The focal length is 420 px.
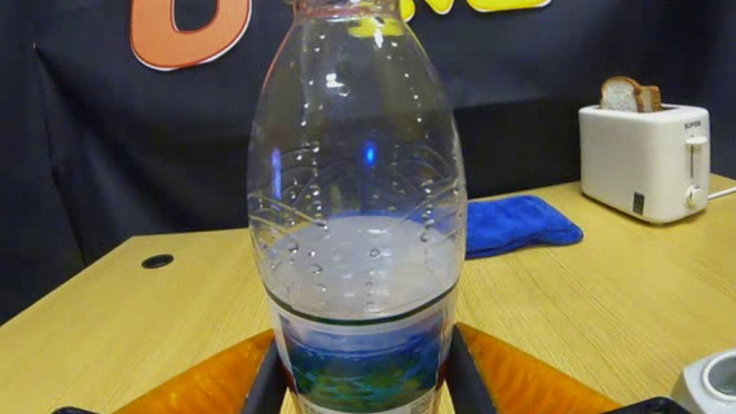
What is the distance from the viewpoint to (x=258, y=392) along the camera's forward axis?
0.108 meters

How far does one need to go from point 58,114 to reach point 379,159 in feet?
2.566

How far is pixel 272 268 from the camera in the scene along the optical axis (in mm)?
105

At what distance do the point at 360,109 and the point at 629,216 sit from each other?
48.5cm

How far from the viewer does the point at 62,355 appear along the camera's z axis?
296 mm

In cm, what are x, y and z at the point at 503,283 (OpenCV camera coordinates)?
(12.6, 8.4, 36.7)

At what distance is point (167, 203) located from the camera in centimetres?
66.9

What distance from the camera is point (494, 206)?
52.2 cm

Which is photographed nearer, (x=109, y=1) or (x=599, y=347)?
(x=599, y=347)

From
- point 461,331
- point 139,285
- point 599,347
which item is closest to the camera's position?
point 461,331

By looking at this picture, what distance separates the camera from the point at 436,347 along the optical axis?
0.384 ft

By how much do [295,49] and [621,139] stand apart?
18.23 inches

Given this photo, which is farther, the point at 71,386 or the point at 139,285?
the point at 139,285

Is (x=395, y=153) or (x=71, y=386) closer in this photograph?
(x=395, y=153)

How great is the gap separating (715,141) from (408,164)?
31.62 inches

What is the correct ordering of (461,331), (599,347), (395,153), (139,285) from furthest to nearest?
(139,285) → (599,347) → (461,331) → (395,153)

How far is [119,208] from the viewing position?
0.673m

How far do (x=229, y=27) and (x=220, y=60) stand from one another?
0.202 ft

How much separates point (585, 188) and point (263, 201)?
552 millimetres

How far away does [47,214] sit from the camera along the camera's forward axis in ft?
1.949

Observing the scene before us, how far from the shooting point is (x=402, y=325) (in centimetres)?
10.4

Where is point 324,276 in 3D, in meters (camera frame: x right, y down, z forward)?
(-0.010, 0.019, 0.098)

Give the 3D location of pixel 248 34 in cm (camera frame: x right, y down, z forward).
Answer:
(-18.7, -29.9, 56.9)
